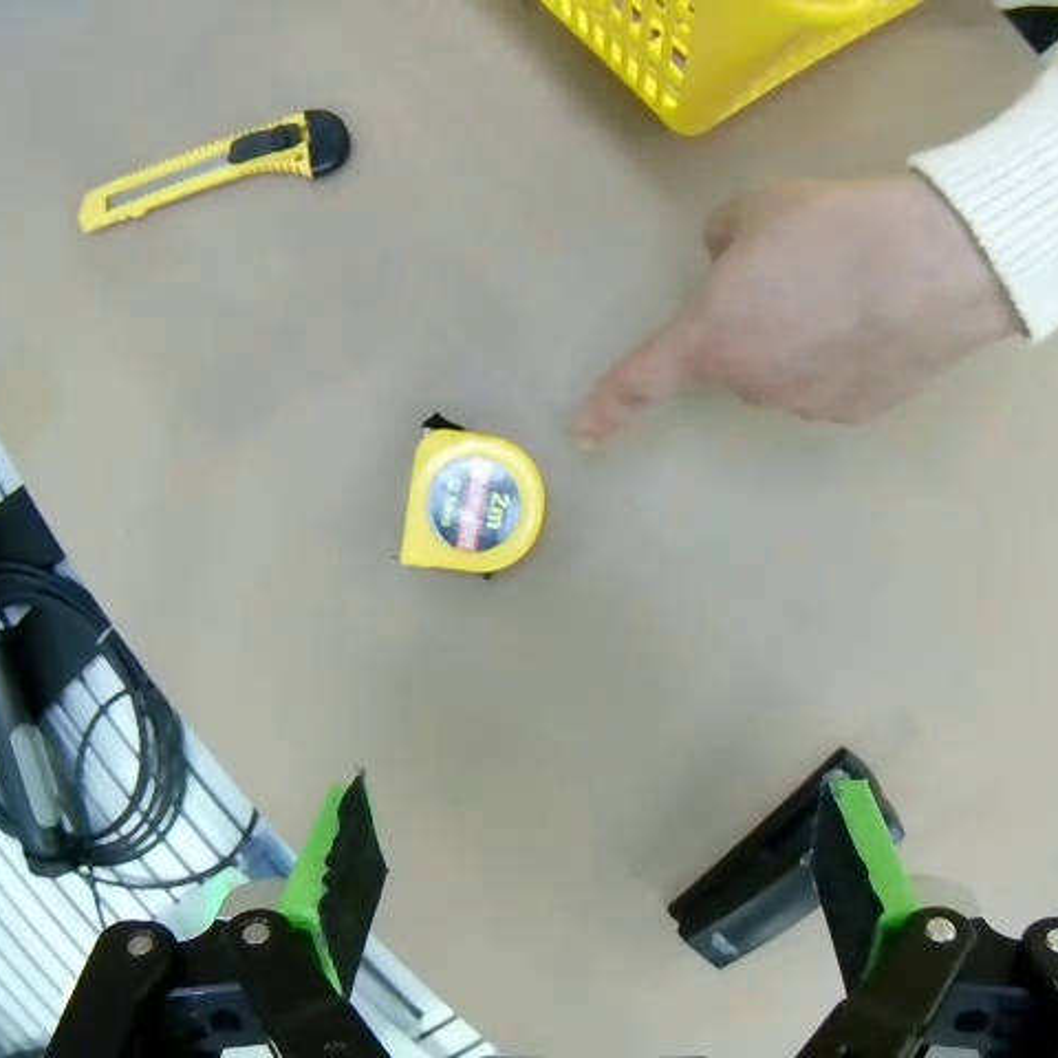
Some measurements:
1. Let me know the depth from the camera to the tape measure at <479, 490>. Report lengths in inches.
12.9
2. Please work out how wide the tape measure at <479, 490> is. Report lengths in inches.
2.2
